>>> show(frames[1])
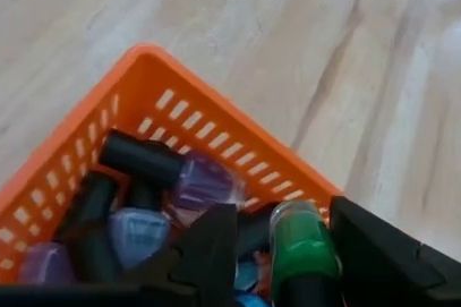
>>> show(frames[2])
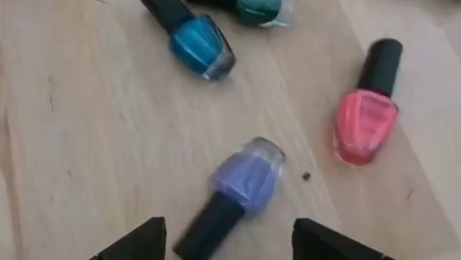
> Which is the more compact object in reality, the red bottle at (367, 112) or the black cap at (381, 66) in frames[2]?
black cap
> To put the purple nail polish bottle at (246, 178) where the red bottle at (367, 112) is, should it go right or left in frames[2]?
right
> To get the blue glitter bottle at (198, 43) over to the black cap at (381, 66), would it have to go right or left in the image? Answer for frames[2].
right
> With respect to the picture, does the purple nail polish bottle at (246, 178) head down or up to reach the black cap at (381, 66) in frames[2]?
up
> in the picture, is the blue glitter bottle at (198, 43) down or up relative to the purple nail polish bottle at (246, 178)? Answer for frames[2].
up
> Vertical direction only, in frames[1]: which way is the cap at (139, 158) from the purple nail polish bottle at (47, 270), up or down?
up
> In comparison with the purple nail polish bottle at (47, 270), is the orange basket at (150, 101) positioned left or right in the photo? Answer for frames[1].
right
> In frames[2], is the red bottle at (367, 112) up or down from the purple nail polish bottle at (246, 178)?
up
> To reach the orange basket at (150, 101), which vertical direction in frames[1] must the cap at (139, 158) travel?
up
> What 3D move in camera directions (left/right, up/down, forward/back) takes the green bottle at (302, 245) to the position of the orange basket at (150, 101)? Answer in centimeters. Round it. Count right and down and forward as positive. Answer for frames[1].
(-5, -4, 6)
